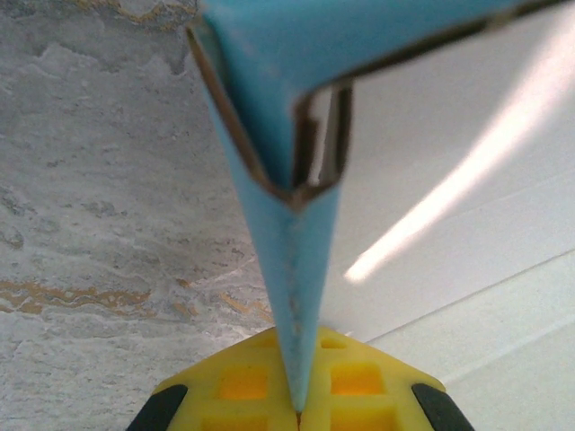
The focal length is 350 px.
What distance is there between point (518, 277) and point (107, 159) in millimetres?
166

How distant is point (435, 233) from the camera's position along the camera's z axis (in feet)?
0.427

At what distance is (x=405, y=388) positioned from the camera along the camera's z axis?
61mm

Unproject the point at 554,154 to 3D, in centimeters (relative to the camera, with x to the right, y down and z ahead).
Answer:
(10.3, -2.4, 13.6)

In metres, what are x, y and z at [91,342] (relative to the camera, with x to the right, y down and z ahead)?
(-0.063, 0.040, 0.109)

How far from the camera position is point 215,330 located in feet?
0.394

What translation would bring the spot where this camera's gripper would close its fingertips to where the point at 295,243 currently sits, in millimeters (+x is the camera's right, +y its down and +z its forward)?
(0, -27, 3)

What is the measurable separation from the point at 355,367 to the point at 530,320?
0.457 ft

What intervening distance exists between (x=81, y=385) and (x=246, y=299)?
60mm

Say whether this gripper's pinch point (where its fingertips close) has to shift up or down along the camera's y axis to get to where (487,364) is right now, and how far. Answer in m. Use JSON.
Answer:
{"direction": "down", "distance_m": 0.036}

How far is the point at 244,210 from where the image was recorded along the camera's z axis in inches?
4.17

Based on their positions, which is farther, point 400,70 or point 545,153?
point 545,153

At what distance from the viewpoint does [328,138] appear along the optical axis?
0.105 metres

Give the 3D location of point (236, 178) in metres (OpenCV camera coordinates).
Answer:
(-0.016, -0.011, 0.101)

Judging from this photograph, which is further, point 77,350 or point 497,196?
point 497,196

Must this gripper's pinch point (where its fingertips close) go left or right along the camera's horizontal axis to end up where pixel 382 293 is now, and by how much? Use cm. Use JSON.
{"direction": "right", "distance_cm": 3.3}

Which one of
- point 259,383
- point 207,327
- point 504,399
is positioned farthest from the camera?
point 504,399

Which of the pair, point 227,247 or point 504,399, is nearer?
point 227,247

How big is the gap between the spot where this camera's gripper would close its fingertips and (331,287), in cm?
3.6

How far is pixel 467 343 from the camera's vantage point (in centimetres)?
15.8

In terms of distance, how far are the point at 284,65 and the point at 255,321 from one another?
0.083 meters

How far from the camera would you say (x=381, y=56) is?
0.101 m

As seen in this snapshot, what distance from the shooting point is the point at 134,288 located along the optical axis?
10.8cm

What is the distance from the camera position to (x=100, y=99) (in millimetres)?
89

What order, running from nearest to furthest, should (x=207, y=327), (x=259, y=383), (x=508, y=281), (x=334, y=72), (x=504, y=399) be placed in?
1. (x=259, y=383)
2. (x=334, y=72)
3. (x=207, y=327)
4. (x=508, y=281)
5. (x=504, y=399)

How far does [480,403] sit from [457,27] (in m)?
0.173
